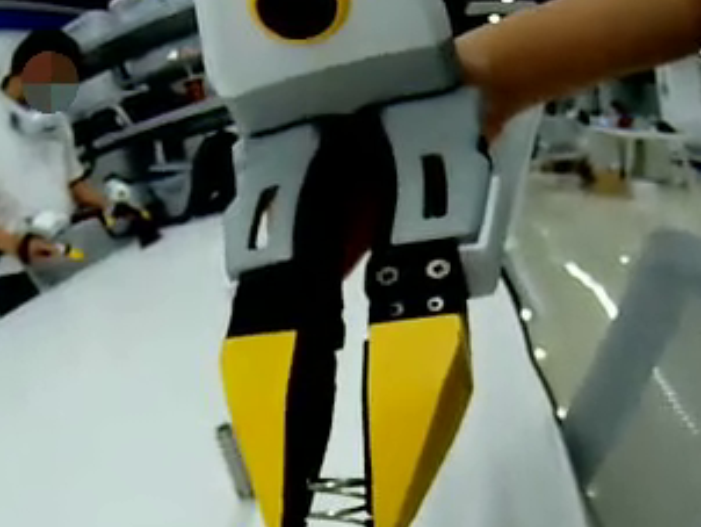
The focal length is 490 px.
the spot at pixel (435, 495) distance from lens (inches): 11.0
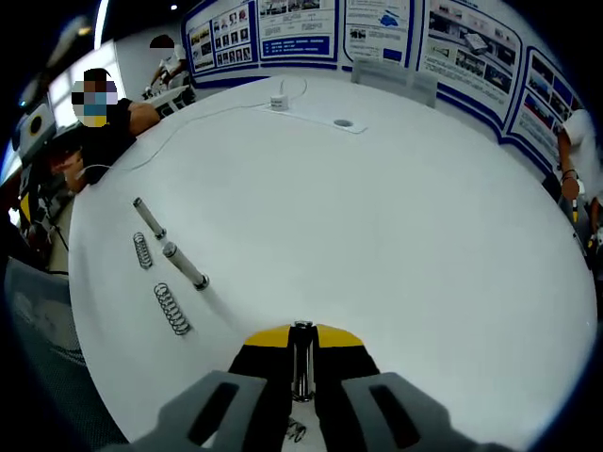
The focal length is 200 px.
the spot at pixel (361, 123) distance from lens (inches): 14.5
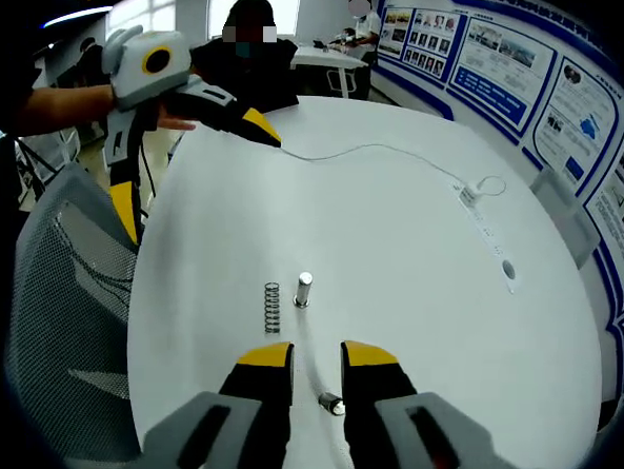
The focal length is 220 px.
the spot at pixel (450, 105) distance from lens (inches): 76.7
